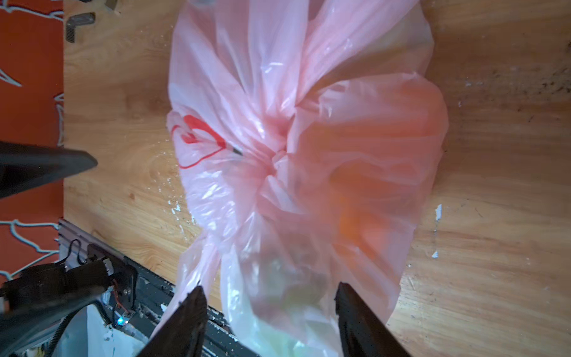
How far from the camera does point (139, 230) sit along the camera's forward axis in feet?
1.286

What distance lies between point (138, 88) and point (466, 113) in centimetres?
47.3

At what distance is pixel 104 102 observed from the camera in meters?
0.437

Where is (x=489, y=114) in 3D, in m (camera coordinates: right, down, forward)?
(0.152, -0.045, 0.166)

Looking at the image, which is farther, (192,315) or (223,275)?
(223,275)

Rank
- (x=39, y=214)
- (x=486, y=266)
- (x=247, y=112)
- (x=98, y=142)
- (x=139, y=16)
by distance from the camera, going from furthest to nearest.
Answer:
(x=39, y=214) → (x=98, y=142) → (x=139, y=16) → (x=486, y=266) → (x=247, y=112)

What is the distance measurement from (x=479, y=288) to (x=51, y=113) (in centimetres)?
91.9

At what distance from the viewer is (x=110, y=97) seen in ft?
1.395

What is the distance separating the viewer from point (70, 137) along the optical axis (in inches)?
20.95

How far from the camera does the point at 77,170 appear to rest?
6.58 inches

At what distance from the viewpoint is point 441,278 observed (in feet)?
0.601

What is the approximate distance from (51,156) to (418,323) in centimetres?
32.3

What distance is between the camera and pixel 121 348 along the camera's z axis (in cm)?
43.3

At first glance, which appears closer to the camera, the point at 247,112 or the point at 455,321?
the point at 247,112

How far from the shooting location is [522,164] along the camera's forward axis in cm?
16.0

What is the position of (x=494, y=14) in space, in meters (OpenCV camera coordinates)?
(0.152, -0.112, 0.162)

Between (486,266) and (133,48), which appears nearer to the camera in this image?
(486,266)

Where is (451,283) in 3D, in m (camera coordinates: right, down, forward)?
(0.135, 0.080, 0.180)

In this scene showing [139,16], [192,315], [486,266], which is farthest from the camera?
[139,16]

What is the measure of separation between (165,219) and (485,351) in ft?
1.338

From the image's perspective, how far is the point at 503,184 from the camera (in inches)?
6.47

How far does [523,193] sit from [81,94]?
773 mm

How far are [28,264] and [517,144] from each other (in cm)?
98.7
